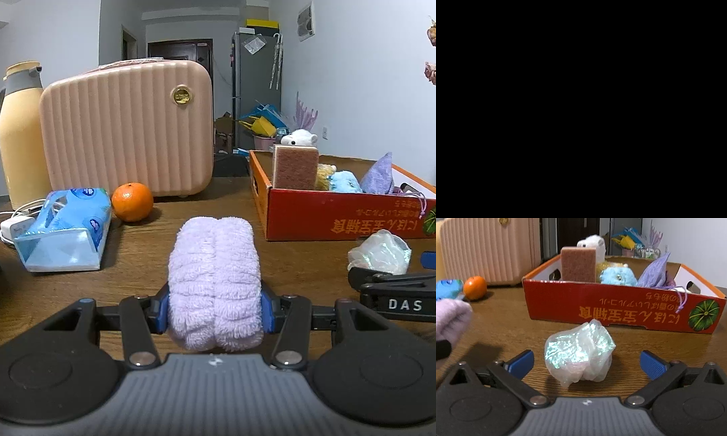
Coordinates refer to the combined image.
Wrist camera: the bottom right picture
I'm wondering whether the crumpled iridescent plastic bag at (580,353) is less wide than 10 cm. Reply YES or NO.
YES
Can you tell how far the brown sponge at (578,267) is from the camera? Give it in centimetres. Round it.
32
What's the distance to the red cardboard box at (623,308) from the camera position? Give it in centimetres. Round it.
23
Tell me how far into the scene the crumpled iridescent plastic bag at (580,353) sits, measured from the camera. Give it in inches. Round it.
5
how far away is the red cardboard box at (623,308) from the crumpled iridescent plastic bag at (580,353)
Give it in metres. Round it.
0.12
